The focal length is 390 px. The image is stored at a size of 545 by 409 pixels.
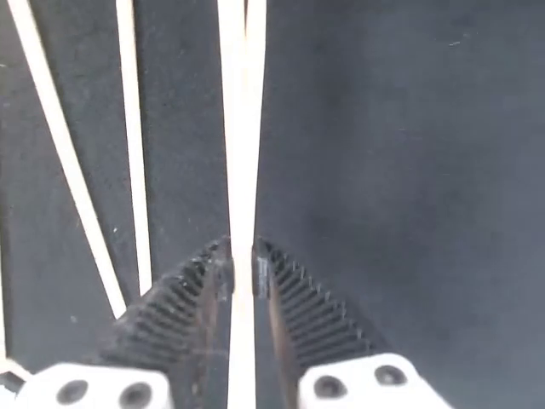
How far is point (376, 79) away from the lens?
0.646ft

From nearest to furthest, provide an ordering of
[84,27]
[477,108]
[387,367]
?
[387,367], [84,27], [477,108]

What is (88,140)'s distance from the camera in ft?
0.582

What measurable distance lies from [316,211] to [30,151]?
0.458 feet

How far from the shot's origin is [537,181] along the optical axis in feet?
0.751

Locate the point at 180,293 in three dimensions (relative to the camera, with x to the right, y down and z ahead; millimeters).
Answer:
(-23, 25, 101)

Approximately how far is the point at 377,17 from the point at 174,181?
12.8 cm

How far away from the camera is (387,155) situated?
208 millimetres

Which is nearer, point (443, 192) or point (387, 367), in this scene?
point (387, 367)

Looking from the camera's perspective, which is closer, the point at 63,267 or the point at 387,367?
the point at 387,367

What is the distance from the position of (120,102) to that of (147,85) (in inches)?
0.57

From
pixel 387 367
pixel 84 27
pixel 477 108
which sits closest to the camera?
pixel 387 367

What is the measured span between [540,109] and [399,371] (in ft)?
0.687

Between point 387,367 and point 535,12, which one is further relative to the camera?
point 535,12

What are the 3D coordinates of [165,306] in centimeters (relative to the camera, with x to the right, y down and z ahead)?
(-2.5, 2.7, 9.6)

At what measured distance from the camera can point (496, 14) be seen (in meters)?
0.200

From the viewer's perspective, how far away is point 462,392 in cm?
25.4

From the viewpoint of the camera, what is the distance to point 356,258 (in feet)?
0.716

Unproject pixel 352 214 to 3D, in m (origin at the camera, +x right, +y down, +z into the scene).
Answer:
(0.047, 0.008, 0.212)

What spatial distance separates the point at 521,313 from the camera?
0.249m

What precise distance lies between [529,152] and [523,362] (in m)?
0.142

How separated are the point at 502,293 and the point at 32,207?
0.269 meters

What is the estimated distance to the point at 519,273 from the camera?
24.2 centimetres
